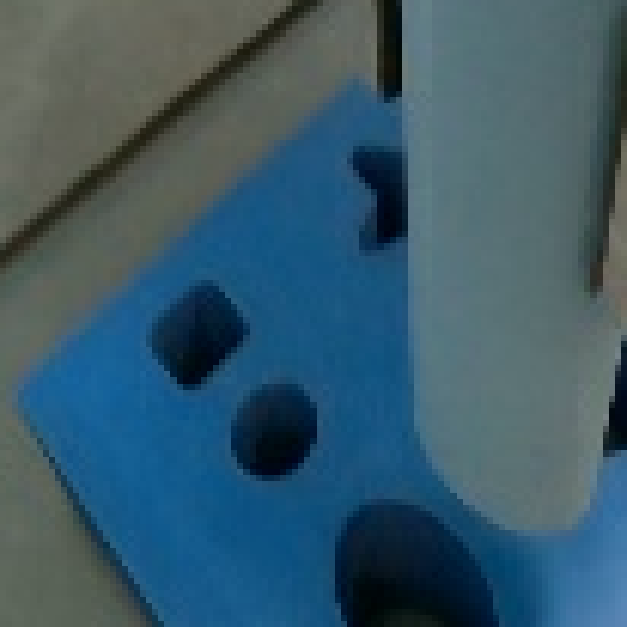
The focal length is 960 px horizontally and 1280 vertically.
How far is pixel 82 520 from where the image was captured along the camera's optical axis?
306 mm

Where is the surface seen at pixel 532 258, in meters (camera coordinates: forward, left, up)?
(0.134, -0.032, 0.006)

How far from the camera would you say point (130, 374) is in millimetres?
266

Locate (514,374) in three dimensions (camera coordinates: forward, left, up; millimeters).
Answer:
(149, -32, -7)

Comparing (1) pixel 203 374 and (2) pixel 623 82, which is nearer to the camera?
(2) pixel 623 82

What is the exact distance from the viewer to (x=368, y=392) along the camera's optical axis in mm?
253

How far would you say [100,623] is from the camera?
289mm

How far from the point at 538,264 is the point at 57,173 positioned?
0.26 meters

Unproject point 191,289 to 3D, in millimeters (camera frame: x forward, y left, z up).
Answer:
(277, 33, 5)

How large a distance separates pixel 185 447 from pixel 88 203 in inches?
5.38

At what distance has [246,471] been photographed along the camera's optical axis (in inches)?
9.72

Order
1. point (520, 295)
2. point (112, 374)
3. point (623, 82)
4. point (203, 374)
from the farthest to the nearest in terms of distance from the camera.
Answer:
point (203, 374)
point (112, 374)
point (520, 295)
point (623, 82)

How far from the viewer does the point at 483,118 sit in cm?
12.5

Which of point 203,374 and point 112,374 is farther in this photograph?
point 203,374

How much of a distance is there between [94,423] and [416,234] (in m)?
0.13

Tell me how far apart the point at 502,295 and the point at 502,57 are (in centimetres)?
3.2

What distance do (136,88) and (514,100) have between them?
270 mm

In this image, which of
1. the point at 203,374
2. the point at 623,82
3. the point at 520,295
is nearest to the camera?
the point at 623,82

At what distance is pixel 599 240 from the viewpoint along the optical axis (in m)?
0.13

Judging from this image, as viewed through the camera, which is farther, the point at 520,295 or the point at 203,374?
the point at 203,374

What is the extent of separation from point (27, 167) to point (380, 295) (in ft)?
0.50

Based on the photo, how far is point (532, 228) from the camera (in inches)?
5.16

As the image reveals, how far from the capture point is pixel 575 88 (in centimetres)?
11.6
